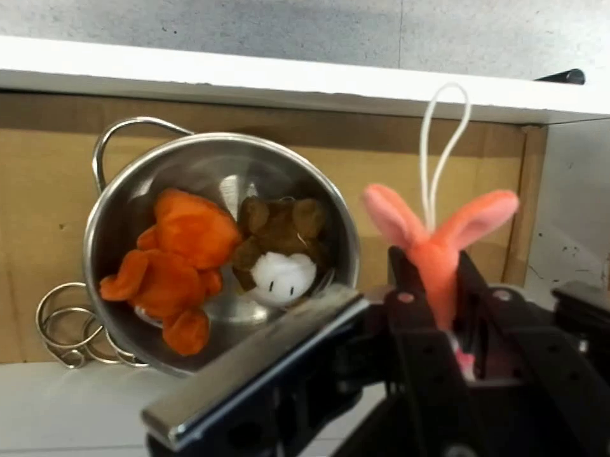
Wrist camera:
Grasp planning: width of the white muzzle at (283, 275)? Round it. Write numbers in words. Three centimetres
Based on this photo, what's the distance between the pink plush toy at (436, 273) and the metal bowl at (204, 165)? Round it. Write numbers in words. Fourteen centimetres
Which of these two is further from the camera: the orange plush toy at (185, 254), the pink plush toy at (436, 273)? The orange plush toy
